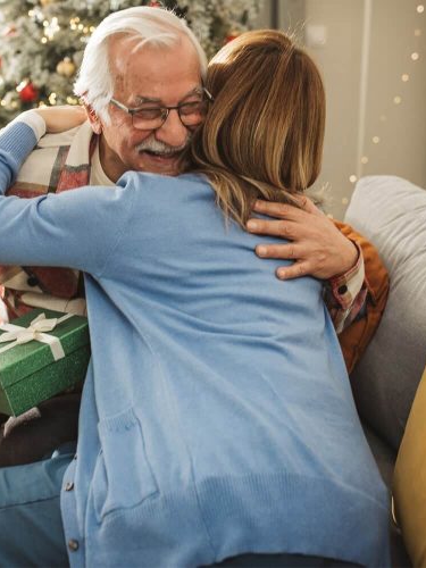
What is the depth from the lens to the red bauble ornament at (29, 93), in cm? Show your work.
Edges: (28, 82), (28, 103)
Real size across the line of sight ≈ 9.9 cm
Size in pixels = 103 − 82 = 21 px
Focal length ≈ 720 px
Distance from the camera = focal length × real size ÷ size in pixels = 720 × 9.9 ÷ 21 = 339.4 cm
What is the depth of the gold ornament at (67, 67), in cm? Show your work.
Edges: (66, 56), (65, 77)
Real size across the line of sight ≈ 9.3 cm
Size in pixels = √((66 − 65)² + (77 − 56)²) = 21 px
Distance from the camera = focal length × real size ÷ size in pixels = 720 × 9.3 ÷ 21 = 318.9 cm
